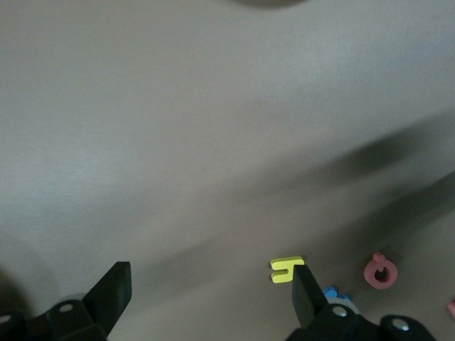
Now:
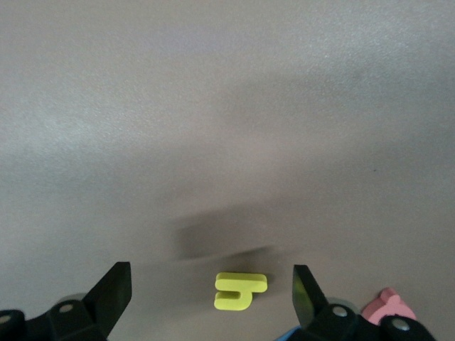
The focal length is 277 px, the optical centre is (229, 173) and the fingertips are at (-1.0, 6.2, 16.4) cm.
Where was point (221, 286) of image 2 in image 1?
[276, 267]
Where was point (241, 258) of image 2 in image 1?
[281, 247]
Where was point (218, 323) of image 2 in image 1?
[274, 293]
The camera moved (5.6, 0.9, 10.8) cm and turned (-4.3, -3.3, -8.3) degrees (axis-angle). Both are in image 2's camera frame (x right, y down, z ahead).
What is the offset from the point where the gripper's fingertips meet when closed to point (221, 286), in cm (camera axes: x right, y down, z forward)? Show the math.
In image 1: (276, 267)
Lens distortion: small
With the camera's turn undone = (276, 267) rotated by (4.3, 3.3, 8.3) degrees = (279, 252)
Disparity in x = 279 - 221 = 58 px
Pixels from centre = 279 - 229 = 50 px
Depth = (focal length * move right - pixels from centre * move ahead) / disparity = (277 * 5.6 - 50 * 10.8) / 58 = (1551.2 - 540) / 58 = 1011.2 / 58 = 17.4 cm
Right of the camera = (x - centre x) * depth / focal length = (221 - 229) * 17.4 / 277 = -0.5 cm
Down from the camera = (y - centre y) * depth / focal length = (286 - 173) * 17.4 / 277 = 7.1 cm
Offset = (right, down, depth) - fingertips = (-0.5, 7.1, 17.4) - (-1.0, 6.2, 16.4) = (0.5, 0.9, 1.0) cm
Is that point where the fingertips would close? maybe
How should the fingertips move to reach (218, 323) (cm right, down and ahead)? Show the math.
In image 1: (274, 293)
Lens distortion: small
With the camera's turn undone = (274, 293) rotated by (4.3, 3.3, 8.3) degrees = (273, 276)
Disparity in x = 273 - 218 = 55 px
Pixels from centre = 273 - 229 = 44 px
Depth = (focal length * move right - pixels from centre * move ahead) / disparity = (277 * 5.6 - 44 * 10.8) / 55 = (1551.2 - 475.2) / 55 = 1076 / 55 = 19.6 cm
Right of the camera: about -0.8 cm
Down from the camera: about 10.8 cm
Offset = (right, down, depth) - fingertips = (-0.8, 10.8, 19.6) - (-1.0, 6.2, 16.4) = (0.2, 4.6, 3.2) cm
Is that point where the fingertips would close? no
